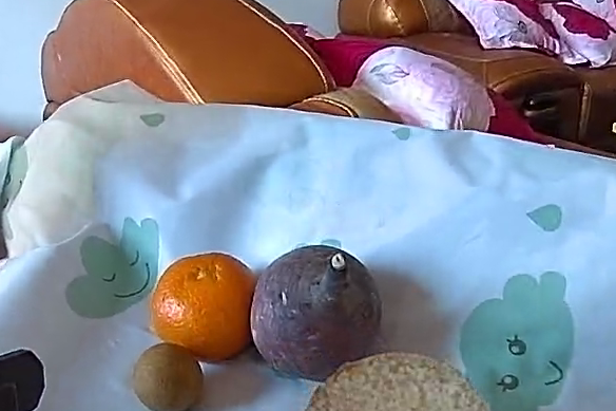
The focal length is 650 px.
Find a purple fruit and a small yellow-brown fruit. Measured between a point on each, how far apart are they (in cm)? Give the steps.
Purple fruit: pixel (315, 297), depth ≈ 22.8 cm
Small yellow-brown fruit: pixel (162, 378), depth ≈ 22.3 cm
Offset across the image ≈ 6.4 cm
Depth offset = 22.8 - 22.3 = 0.5 cm
Straight-line distance = √(offset across the image² + depth offset²) = √(6.4² + 0.5²) = 6.4 cm
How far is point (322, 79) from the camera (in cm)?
113.9
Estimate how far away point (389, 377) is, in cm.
11.6
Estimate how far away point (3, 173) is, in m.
0.336
